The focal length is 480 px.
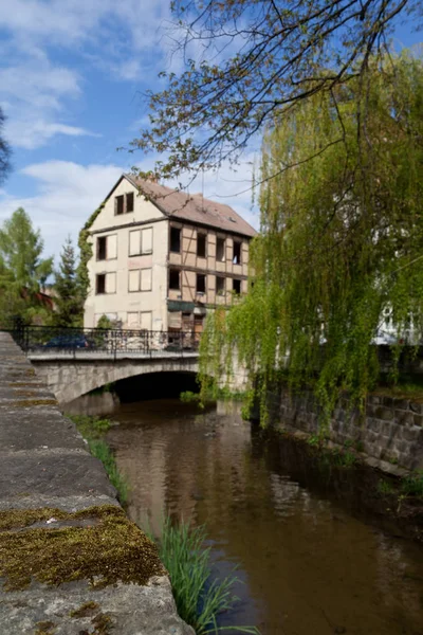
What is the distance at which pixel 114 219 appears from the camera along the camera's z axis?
92.1 ft

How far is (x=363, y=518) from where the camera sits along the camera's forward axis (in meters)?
7.04

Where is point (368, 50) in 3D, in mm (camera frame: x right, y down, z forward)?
(1334, -2269, 4117)

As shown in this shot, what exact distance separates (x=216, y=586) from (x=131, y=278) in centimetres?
2290

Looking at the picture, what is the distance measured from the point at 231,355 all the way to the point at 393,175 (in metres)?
6.72

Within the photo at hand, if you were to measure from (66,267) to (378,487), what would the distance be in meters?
24.0

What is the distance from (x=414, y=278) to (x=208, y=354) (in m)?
7.34

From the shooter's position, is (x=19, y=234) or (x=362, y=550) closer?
(x=362, y=550)

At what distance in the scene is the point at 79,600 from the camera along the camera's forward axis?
924 mm

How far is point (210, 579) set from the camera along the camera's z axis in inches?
205

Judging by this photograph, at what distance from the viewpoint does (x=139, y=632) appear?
842 millimetres

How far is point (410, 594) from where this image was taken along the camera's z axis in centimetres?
491

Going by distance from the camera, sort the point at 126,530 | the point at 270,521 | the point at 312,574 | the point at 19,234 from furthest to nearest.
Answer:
1. the point at 19,234
2. the point at 270,521
3. the point at 312,574
4. the point at 126,530

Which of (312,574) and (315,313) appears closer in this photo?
(312,574)

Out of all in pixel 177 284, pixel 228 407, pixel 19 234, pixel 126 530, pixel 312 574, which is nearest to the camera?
pixel 126 530

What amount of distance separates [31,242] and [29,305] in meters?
4.81

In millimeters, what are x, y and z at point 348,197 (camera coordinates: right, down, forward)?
(2272, -1991, 8039)

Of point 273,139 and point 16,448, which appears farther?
point 273,139

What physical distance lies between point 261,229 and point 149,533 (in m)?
7.35

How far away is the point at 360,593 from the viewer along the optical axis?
4.95 meters

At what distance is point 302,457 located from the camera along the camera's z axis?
1066 centimetres

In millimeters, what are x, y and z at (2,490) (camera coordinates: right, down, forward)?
(-660, 547, 1532)

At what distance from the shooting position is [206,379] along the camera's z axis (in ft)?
47.2
